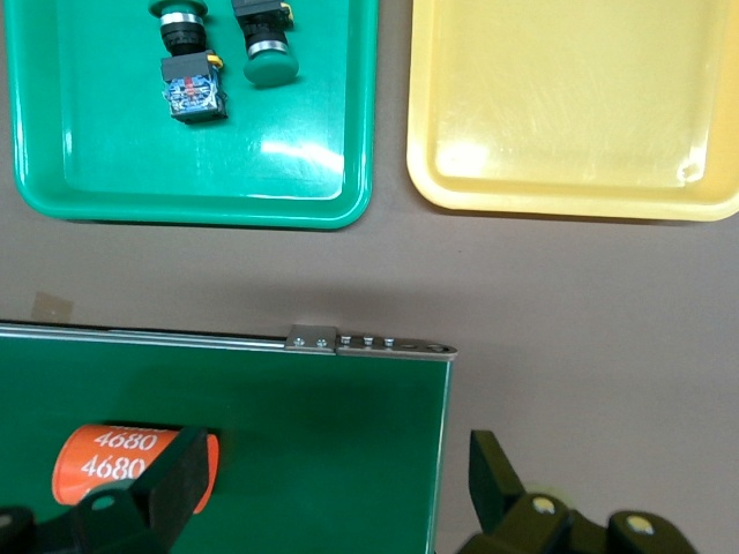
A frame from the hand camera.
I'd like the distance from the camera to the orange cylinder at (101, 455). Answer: Approx. 0.275 meters.
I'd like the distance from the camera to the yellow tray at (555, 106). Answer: Approx. 0.342 meters.
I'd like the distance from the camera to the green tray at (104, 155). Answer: Approx. 0.336 meters.
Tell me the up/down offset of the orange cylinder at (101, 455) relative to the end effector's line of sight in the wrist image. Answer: 0.063 meters down.
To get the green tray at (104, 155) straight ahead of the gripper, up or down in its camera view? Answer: Up.
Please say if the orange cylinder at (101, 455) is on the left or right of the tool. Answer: Left.
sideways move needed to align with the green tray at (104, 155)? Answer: 0.191 meters to the left.
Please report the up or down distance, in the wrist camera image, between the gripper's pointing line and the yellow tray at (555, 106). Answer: 0.171 meters up.
